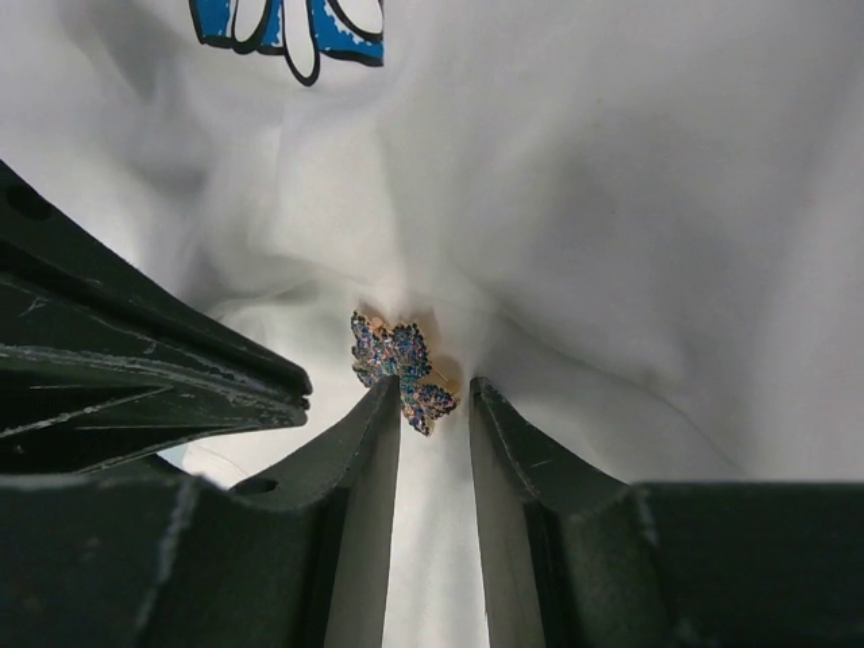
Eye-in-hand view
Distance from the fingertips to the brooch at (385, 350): 2 cm.
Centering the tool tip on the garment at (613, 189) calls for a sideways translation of 4 cm right.
